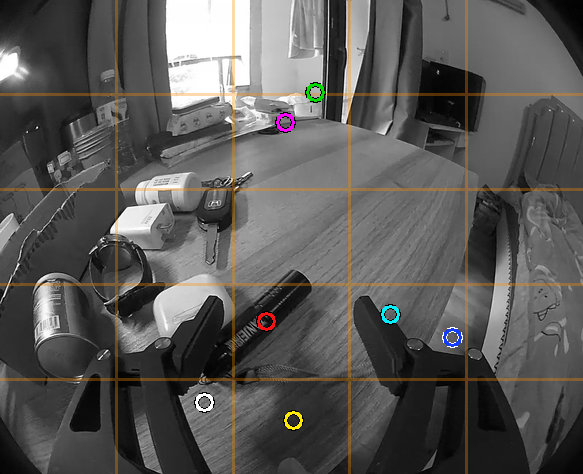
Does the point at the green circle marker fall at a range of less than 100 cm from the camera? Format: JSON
{"result": false}

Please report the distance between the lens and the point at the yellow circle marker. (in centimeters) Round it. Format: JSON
{"result_cm": 9}

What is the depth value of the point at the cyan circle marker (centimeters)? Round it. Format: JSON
{"result_cm": 14}

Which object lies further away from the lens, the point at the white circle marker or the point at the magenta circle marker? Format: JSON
{"result": "point at the magenta circle marker"}

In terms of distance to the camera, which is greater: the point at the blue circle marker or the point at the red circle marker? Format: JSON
{"result": "point at the blue circle marker"}

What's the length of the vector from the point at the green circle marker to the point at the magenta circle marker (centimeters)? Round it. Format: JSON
{"result_cm": 194}

